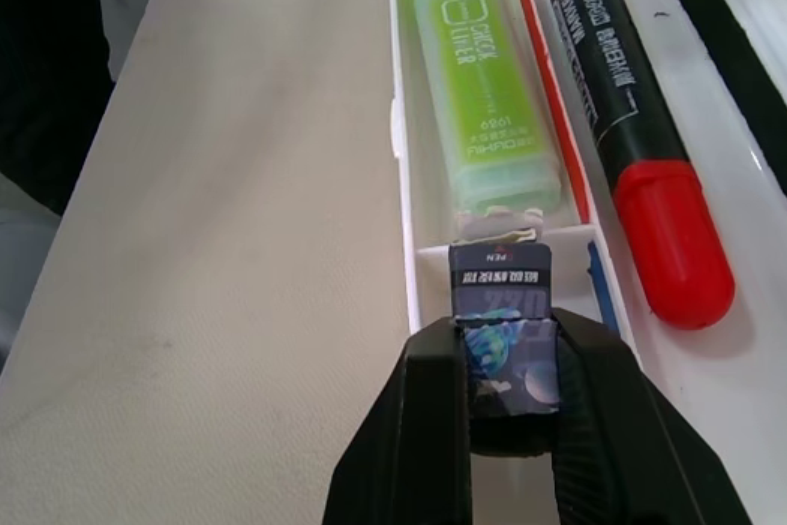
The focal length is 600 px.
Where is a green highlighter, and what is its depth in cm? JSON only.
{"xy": [496, 143], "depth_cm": 12.8}
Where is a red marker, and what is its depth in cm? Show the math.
Position in the image: (655, 188)
Edge pixels: (596, 144), (671, 117)
Span in pixels = √((671 - 596)² + (144 - 117)²) = 80 px
Real span ≈ 1.7 cm
Distance from the camera = focal length · real span / span in pixels = 600 · 1.7 / 80 = 12.8 cm
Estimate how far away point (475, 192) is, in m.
0.125
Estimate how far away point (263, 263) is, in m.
0.150
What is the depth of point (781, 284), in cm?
13.2
